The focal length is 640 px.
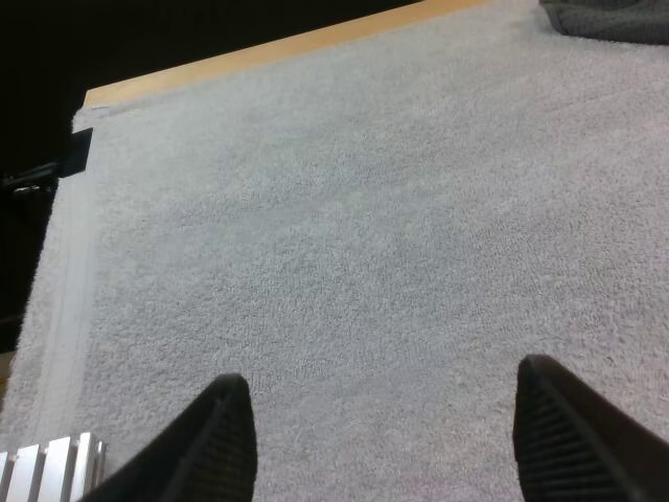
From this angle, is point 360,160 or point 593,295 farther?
point 360,160

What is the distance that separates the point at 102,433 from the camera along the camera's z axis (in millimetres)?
370

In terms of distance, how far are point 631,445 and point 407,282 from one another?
33.1cm

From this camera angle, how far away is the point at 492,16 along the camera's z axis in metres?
0.60

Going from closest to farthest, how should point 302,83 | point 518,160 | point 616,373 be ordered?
point 616,373 → point 518,160 → point 302,83

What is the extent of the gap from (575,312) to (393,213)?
0.471 ft

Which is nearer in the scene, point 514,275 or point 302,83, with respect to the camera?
point 514,275

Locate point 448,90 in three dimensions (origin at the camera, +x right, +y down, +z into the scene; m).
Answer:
(0.085, -0.145, 0.539)

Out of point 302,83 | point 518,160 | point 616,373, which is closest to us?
point 616,373

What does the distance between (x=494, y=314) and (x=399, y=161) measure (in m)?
0.16

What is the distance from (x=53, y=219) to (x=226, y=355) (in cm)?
21.9

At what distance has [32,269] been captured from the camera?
1.571 ft

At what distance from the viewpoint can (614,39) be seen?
0.54m

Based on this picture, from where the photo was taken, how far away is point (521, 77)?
0.53 metres

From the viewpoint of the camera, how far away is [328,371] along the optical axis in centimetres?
37.2

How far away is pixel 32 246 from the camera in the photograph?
19.75 inches

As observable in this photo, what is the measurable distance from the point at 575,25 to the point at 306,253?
0.32 m

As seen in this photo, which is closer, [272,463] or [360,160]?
[272,463]

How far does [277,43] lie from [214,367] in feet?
1.31

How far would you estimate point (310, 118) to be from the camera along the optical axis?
54.5 cm

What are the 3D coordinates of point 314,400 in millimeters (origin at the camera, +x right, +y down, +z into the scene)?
(-19, 78, 361)

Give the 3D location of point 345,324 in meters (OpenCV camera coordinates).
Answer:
(-0.002, 0.038, 0.393)

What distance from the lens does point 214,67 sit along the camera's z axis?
64.1cm
